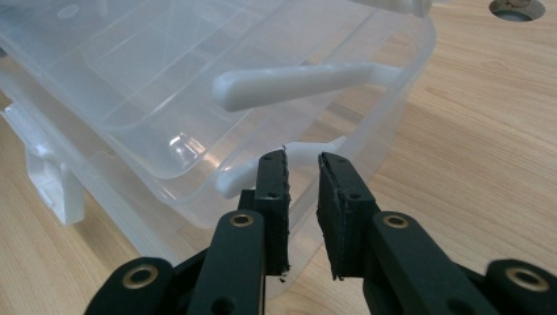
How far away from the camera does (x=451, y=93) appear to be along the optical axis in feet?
0.83

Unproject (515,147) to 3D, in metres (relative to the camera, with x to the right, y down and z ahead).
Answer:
(0.181, -0.007, 0.216)

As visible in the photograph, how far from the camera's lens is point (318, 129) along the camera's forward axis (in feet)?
0.84

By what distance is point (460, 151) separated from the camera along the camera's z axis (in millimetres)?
221

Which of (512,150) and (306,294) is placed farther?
(512,150)

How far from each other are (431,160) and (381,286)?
182 millimetres

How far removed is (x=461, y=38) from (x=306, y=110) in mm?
183

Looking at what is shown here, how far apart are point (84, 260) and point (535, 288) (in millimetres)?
262

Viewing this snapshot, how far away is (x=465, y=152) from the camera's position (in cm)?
22.0

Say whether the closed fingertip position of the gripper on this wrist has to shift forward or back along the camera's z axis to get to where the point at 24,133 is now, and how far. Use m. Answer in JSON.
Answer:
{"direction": "forward", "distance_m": 0.048}

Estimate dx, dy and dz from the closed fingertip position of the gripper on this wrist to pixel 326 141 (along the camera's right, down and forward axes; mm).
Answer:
(33, -21, 135)

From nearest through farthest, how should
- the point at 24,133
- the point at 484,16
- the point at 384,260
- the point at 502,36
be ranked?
the point at 384,260
the point at 24,133
the point at 502,36
the point at 484,16

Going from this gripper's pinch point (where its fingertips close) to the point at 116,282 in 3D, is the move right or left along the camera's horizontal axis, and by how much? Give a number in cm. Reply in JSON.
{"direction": "left", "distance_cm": 4.0}

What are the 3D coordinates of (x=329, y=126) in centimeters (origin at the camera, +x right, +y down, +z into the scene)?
(4.6, -2.7, 25.5)

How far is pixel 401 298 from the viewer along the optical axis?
0.05 m

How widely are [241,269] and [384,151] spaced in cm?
19.0

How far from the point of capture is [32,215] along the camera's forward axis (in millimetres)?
248

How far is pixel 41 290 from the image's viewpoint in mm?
210

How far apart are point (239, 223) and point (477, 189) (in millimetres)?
201

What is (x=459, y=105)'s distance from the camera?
0.25 m

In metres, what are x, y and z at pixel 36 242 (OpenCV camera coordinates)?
(-0.199, 0.070, 0.233)

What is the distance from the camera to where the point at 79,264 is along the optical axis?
21.7 cm

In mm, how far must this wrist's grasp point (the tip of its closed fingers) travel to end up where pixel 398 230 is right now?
51

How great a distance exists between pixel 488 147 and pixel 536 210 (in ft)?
0.18

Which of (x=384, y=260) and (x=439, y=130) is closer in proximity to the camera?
(x=384, y=260)

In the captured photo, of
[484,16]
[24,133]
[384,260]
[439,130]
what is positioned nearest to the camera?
[384,260]

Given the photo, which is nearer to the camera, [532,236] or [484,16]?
[532,236]
